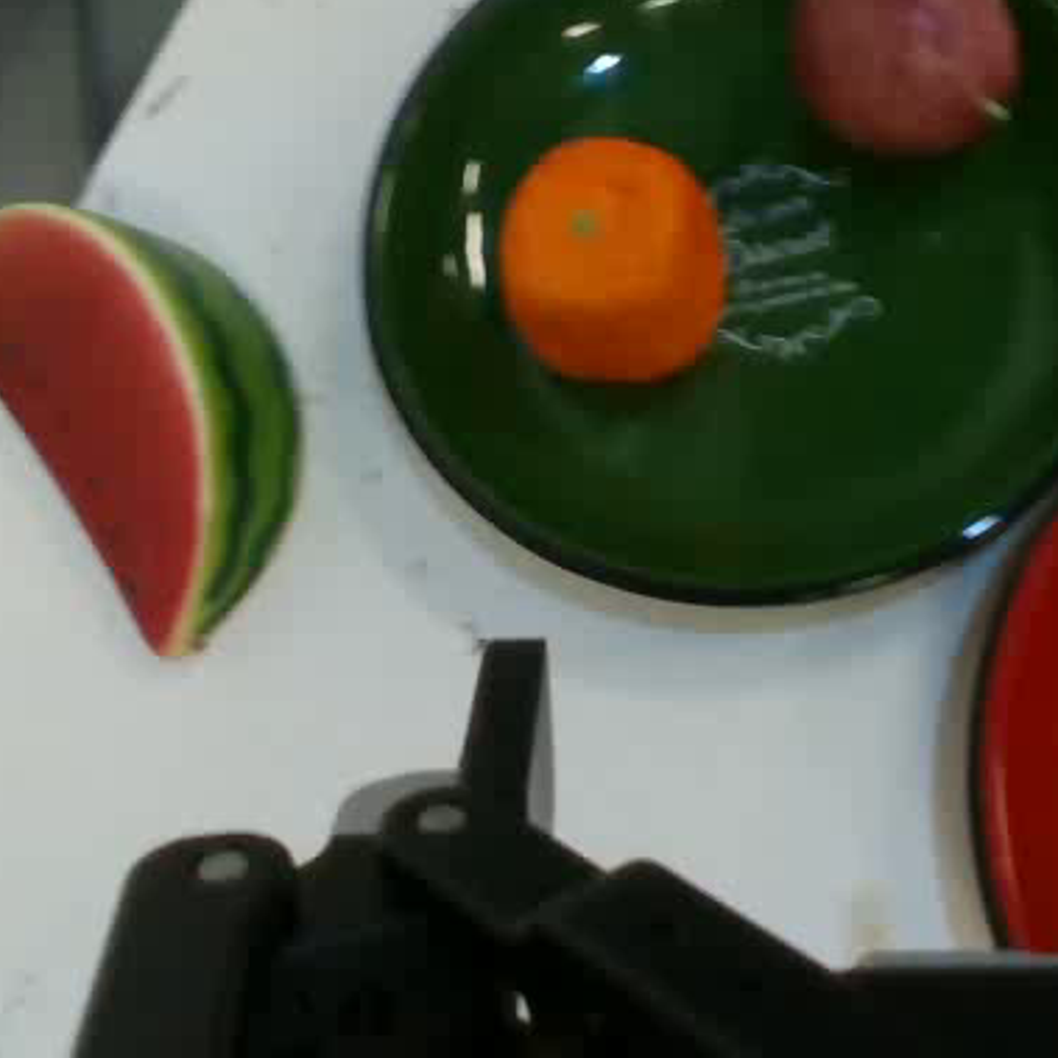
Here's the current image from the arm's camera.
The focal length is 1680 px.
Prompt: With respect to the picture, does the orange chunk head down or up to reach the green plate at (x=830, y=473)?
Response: Down

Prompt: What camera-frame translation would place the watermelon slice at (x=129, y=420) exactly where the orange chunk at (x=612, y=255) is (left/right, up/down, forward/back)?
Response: Right by 13.4 centimeters; up by 4.5 centimeters; back by 2.0 centimeters

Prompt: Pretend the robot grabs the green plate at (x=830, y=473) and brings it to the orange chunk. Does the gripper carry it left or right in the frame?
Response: Left

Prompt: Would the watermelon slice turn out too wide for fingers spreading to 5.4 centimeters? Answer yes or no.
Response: Yes

